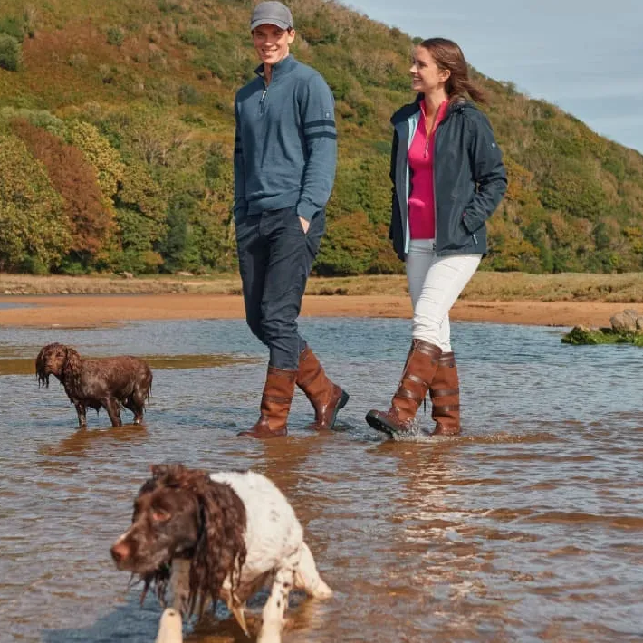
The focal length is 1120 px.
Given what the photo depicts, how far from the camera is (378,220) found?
7453cm

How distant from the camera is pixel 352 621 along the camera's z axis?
12.8 ft

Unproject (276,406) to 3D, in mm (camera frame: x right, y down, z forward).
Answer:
(-316, 597, 7883)

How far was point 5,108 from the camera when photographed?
2905 inches

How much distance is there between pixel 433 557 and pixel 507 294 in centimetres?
2978

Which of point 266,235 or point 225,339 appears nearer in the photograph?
point 266,235

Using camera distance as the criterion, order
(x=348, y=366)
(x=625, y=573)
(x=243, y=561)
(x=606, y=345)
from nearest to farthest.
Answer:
1. (x=243, y=561)
2. (x=625, y=573)
3. (x=348, y=366)
4. (x=606, y=345)

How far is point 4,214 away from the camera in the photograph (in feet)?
186

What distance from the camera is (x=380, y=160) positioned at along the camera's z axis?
79.4m

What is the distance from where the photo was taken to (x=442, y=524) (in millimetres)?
5258

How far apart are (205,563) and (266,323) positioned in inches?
181

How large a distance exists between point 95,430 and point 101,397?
27 centimetres

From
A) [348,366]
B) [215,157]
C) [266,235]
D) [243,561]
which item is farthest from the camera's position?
[215,157]

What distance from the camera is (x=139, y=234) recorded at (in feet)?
217

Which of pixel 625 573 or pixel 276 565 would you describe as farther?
pixel 625 573

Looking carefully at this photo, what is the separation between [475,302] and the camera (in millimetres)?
32637

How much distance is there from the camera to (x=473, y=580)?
4359 millimetres

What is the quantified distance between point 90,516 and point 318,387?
3182 millimetres

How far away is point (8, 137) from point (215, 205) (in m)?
14.1

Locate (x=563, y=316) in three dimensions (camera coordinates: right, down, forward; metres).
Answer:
(5.62, -0.12, 26.02)

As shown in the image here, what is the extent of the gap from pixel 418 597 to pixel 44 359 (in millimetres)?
5277

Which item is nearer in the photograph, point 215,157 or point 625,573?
point 625,573

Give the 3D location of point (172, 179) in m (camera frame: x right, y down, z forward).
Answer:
(-9.35, -8.89, 70.20)
